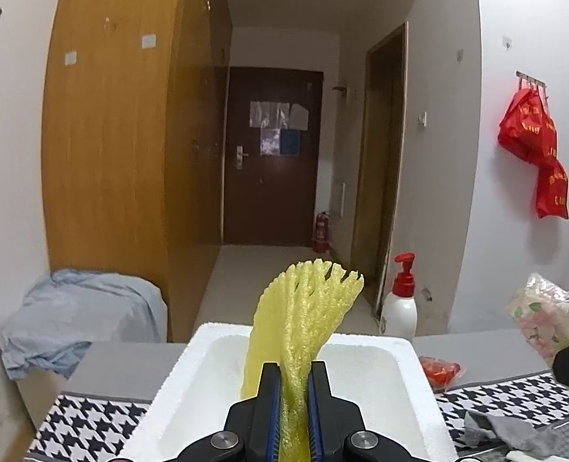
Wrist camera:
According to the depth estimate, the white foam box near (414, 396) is 197 millimetres from the camera.
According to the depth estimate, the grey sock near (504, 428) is 317 millimetres from the camera.
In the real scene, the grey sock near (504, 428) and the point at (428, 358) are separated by 181 millimetres, point to point.
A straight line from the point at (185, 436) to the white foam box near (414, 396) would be 151 millimetres long.
